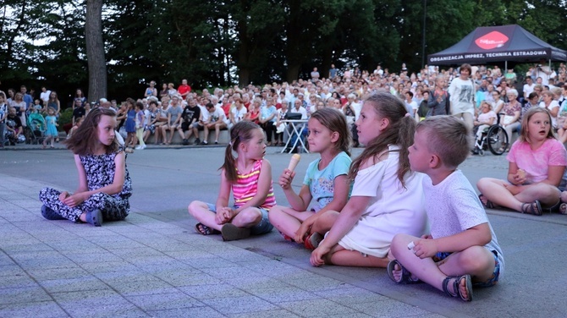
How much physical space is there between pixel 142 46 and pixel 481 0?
27264 millimetres

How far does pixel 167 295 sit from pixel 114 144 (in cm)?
322

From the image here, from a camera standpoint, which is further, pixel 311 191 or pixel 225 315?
pixel 311 191

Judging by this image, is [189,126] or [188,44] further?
[188,44]

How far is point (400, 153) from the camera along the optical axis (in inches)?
192

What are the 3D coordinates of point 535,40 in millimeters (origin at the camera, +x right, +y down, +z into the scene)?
(9999, -4722, 29766)

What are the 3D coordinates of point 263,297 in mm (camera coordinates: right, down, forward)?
(-112, 777, 4211)

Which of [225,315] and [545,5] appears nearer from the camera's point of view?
[225,315]

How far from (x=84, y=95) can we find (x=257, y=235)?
39.3 m

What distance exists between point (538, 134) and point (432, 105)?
861 centimetres

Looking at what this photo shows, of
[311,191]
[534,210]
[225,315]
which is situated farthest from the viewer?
[534,210]

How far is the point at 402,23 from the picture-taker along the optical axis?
4788cm

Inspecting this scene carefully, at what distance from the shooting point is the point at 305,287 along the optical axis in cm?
445

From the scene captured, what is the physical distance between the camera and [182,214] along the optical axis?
25.2 feet

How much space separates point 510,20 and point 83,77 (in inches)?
1313

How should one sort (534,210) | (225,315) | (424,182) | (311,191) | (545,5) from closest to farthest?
(225,315) < (424,182) < (311,191) < (534,210) < (545,5)

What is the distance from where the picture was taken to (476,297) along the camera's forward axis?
426cm

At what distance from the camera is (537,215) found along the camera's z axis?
755 cm

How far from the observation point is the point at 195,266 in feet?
16.5

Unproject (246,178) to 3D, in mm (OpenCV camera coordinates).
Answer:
(-309, 160, 6297)

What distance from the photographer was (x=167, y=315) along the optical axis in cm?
381

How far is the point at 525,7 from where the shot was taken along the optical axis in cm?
5884

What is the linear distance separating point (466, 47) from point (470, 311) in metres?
28.4
